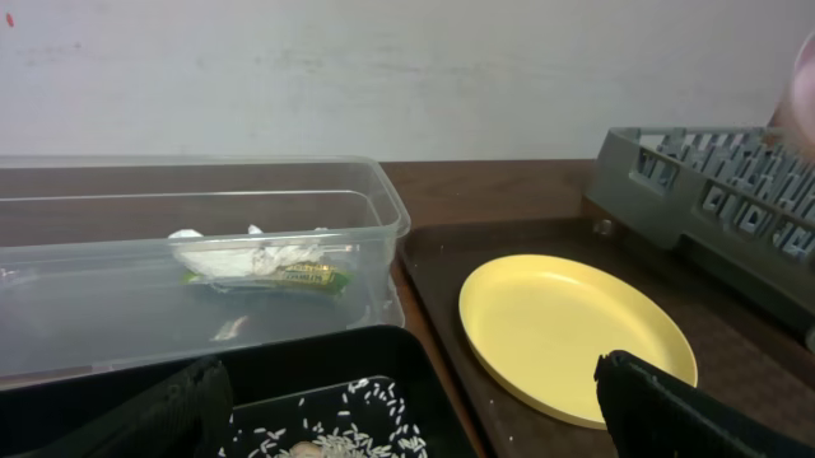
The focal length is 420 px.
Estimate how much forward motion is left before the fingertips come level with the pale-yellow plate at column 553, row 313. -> About 22.8 centimeters.
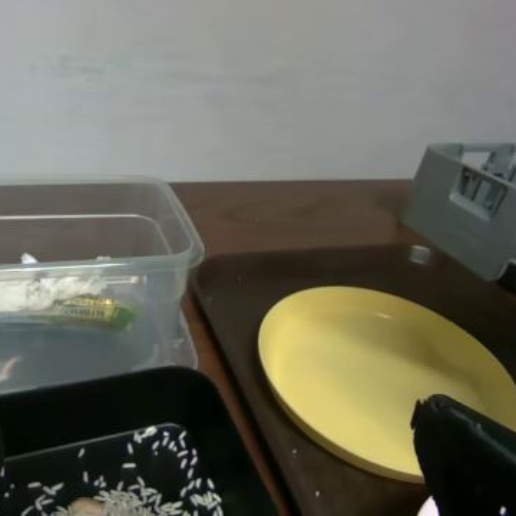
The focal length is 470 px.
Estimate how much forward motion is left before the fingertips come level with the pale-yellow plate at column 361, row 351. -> About 22.8 centimeters.
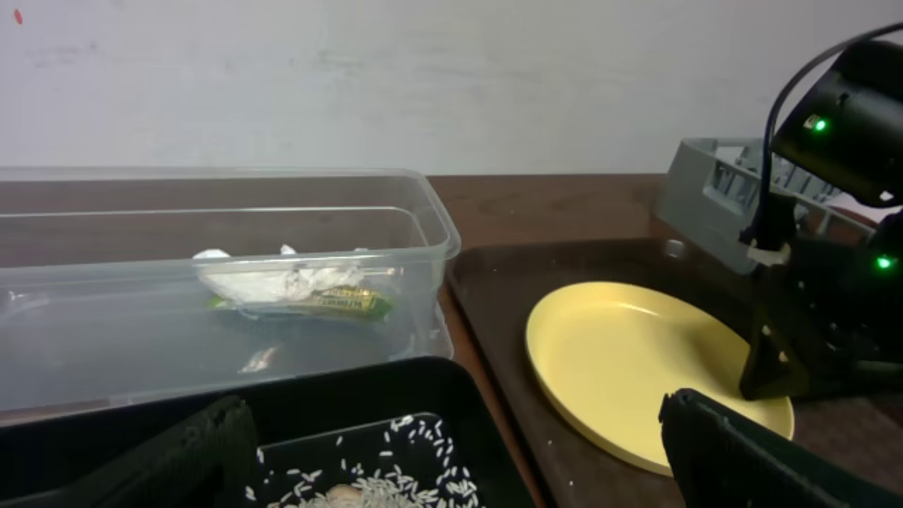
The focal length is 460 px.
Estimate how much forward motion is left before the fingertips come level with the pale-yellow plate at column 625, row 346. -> About 22.6 centimeters.
